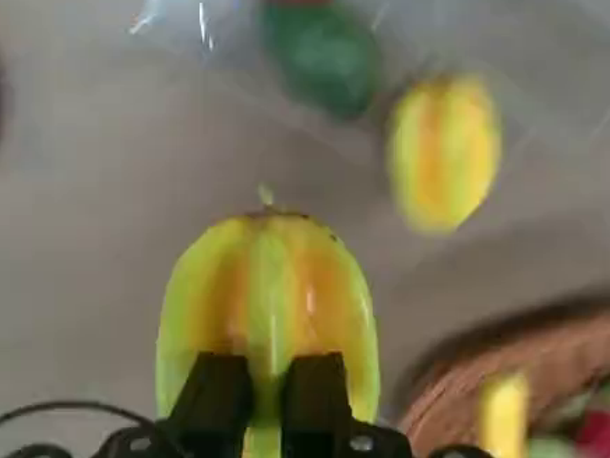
**Question:** Verify: the spot at pixel <35, 21> has smaller depth from the camera than the spot at pixel <500, 168>.
**Answer:** yes

**Question:** Compute the depth of the spot at pixel <102, 81> in camera coordinates. Report lengths in cm. Tell me briefly.
**Answer:** Close to 38.7 cm.

**Question:** Let me know the depth of the spot at pixel <110, 159>. Report lengths in cm. Tell me briefly.
**Answer:** Roughly 41.3 cm.

**Question:** How far is it from the spot at pixel <500, 168> over to the spot at pixel <595, 189>? Report lengths in cm. Answer in a sentence.
**Answer:** My estimate is 9.2 cm.

**Question:** Can you tell if the spot at pixel <16, 408> is more than 74 cm away from the camera?
**Answer:** no

